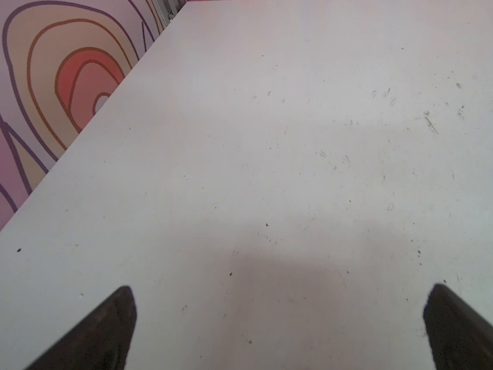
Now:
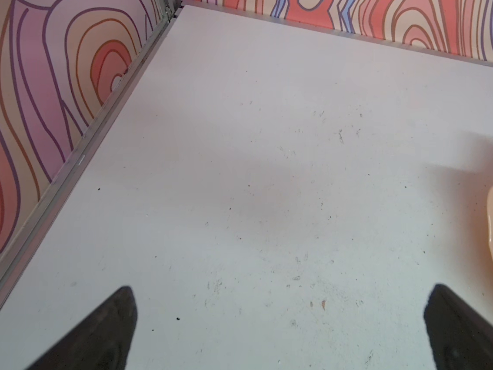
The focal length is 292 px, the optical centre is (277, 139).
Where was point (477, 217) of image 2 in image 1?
out of view
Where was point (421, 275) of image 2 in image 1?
out of view
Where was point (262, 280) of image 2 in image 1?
out of view
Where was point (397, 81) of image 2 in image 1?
out of view
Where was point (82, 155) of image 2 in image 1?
hidden
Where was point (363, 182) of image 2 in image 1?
out of view
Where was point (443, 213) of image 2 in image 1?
out of view
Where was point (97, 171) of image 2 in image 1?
[25, 220]
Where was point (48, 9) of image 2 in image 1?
out of view
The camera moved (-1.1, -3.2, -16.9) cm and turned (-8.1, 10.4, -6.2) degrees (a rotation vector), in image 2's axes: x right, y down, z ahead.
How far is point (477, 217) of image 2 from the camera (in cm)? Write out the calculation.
Match in image 1: out of view, so can't triangulate
Depth by eye ≈ 36.1 cm
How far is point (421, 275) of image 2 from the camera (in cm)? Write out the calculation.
Match in image 1: out of view, so can't triangulate
Depth by eye ≈ 31.9 cm
